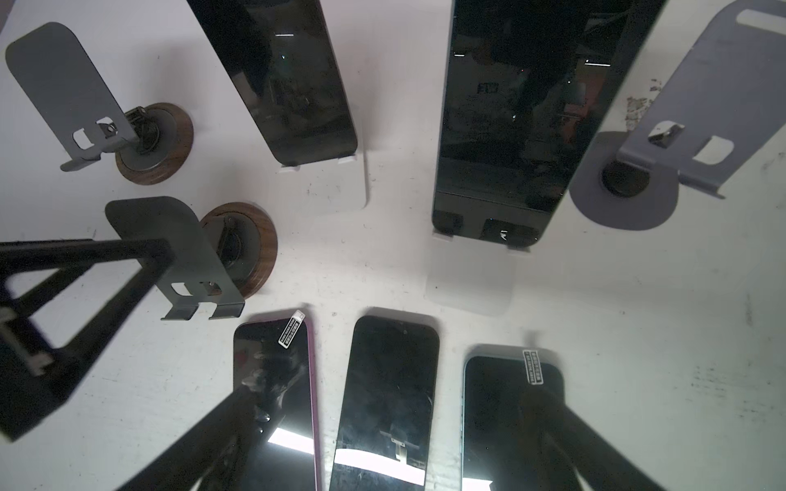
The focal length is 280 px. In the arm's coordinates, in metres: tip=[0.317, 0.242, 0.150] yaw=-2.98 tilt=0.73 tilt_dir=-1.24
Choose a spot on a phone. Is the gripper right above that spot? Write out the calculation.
Phone: pixel (380, 459)
Spot straight below the gripper: (416, 354)
Error right in the image ≈ -0.029 m
Error up in the image ≈ -0.072 m
Image right, in the arm's axes = (cos(yaw), sin(yaw)) = (cos(-2.98), sin(-2.98)) = (-0.987, -0.161)
Image up, in the arm's axes = (-sin(yaw), cos(yaw)) = (0.161, -0.987)
Move = error right × image right + error up × image up = -0.029 × (-0.987, -0.161) + (-0.072) × (0.161, -0.987) = (0.017, 0.076) m
New position = tip + move = (0.317, 0.242) + (0.017, 0.076) = (0.334, 0.318) m
Distance to move = √(0.017² + 0.076²) = 0.078 m
Lined up (within 0.02 m)? 0.078 ≥ 0.02, so no
